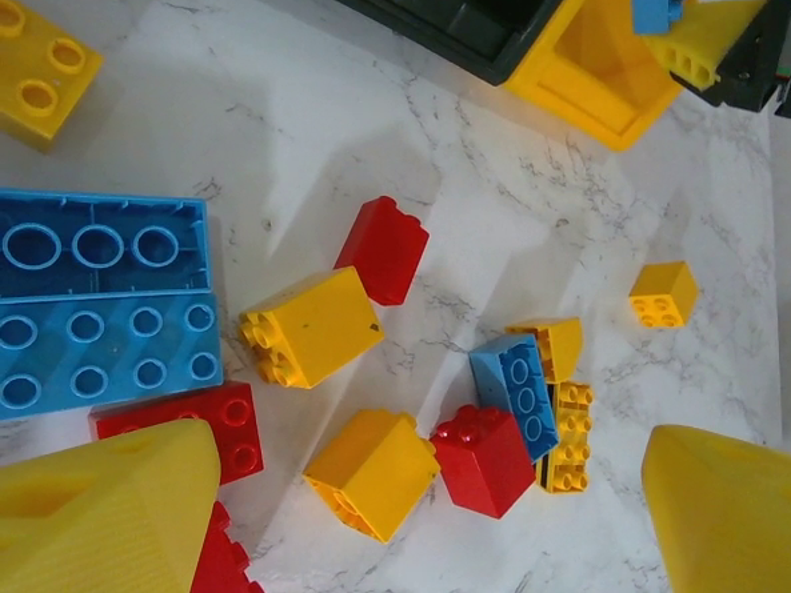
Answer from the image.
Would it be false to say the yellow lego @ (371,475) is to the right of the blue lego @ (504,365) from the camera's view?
yes
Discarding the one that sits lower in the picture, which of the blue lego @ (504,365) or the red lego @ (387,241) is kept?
the red lego
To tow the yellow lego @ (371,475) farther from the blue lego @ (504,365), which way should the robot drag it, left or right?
left
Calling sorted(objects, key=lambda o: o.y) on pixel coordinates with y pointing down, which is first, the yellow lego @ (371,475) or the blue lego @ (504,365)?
the blue lego
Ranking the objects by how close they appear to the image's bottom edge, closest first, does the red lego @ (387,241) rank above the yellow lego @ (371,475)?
no
